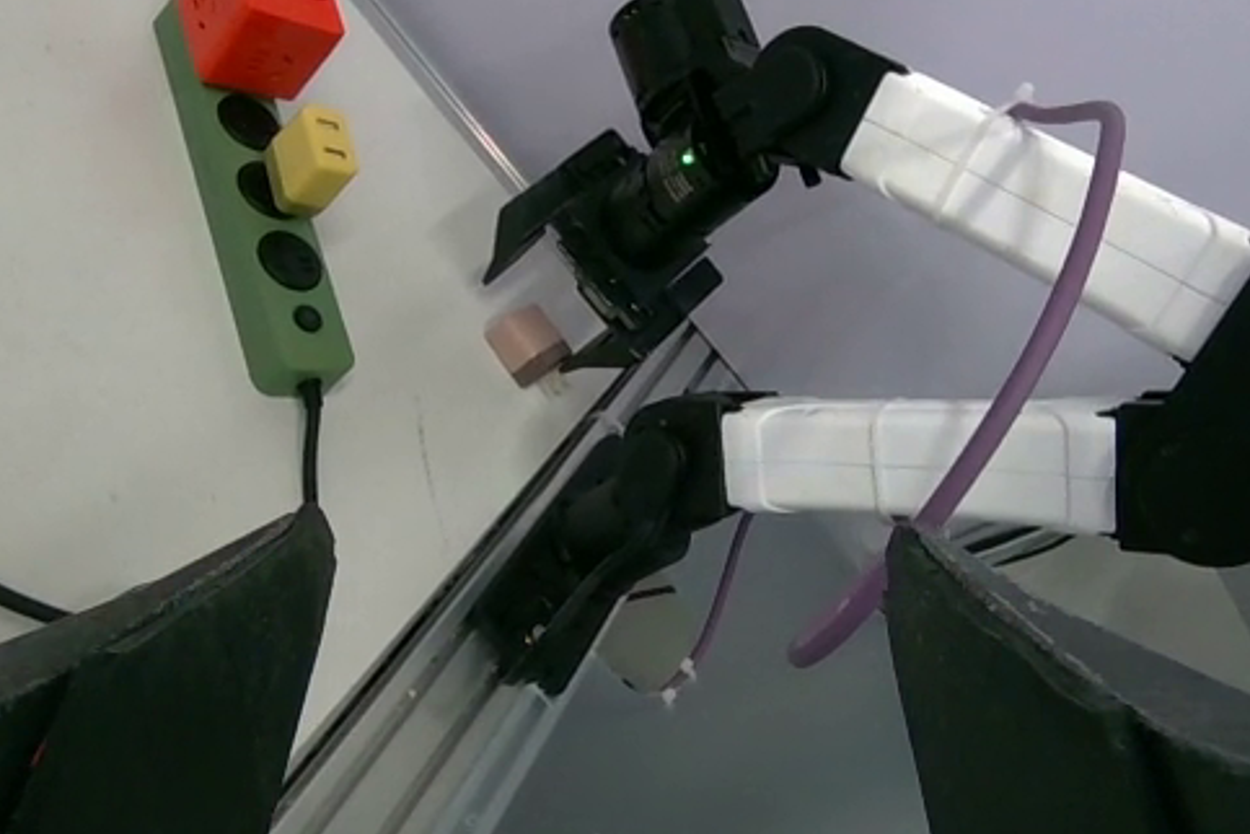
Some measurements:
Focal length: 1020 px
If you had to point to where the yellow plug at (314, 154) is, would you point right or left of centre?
left
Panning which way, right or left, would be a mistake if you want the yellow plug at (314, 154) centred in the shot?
right
